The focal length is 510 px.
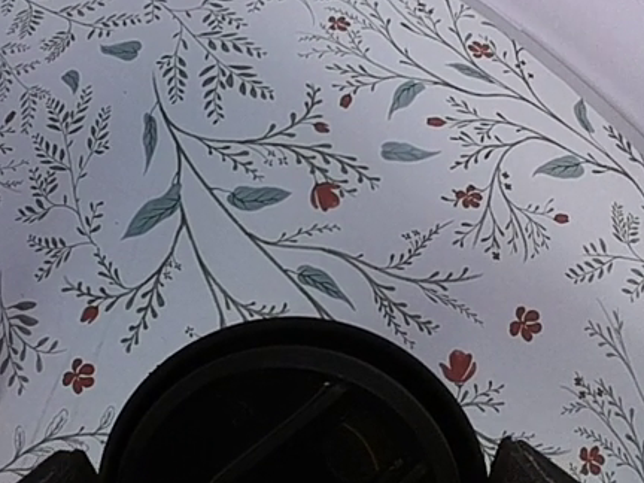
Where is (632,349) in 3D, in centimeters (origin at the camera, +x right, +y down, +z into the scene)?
(15.7, 5.5, 22.0)

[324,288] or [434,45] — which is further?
[434,45]

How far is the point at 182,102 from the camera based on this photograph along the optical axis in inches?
11.05

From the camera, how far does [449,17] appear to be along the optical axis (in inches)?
12.22

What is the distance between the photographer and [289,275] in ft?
0.78

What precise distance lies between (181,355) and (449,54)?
25.9 centimetres

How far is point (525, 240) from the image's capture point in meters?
0.24

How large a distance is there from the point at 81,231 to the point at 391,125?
17.7 cm

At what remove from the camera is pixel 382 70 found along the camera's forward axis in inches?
11.39

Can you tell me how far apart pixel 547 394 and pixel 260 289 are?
0.14 metres

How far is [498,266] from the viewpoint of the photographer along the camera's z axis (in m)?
0.24

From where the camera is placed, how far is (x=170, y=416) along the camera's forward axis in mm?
97

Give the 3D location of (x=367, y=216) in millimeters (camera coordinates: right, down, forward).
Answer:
(22, -12, 250)

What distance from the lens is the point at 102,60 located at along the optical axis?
29.7cm

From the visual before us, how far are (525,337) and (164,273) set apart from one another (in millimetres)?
175

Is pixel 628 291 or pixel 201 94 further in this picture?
pixel 201 94

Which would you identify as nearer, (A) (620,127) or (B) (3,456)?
(B) (3,456)
